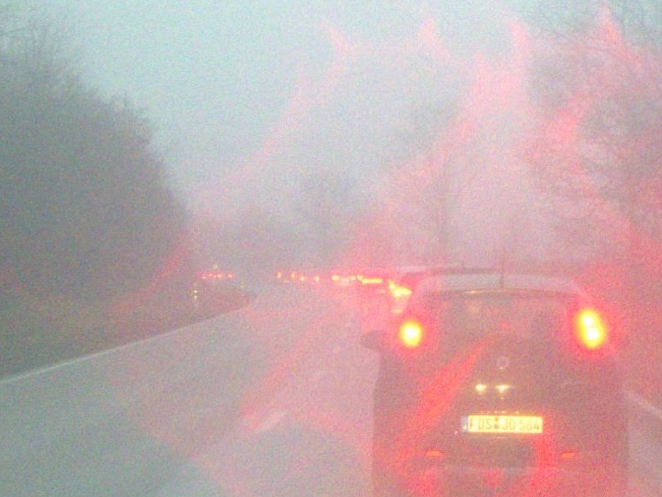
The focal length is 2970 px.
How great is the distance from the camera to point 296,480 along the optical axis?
18.2 meters

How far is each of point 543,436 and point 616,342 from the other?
2.39 feet

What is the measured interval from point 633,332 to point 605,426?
598mm

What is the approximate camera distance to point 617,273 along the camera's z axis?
59.5ft

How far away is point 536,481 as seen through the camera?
59.3 feet

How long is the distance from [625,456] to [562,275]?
3.83 ft

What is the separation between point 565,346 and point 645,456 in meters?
0.83

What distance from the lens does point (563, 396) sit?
18.1m

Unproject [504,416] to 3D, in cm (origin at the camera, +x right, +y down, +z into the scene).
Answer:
(106, 102, 1811)

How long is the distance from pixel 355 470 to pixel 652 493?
6.00 ft

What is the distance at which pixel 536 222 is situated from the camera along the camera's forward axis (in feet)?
59.6

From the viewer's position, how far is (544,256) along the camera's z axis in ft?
59.5

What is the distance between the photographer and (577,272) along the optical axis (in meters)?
18.2

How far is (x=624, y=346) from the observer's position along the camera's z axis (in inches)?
721

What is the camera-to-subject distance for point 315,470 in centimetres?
1823

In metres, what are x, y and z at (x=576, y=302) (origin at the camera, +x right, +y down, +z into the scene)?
(1.51, 0.33, 18.18)

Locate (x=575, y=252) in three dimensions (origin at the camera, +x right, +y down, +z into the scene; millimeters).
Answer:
(1498, 24, 18202)

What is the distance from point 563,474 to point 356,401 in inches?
53.0
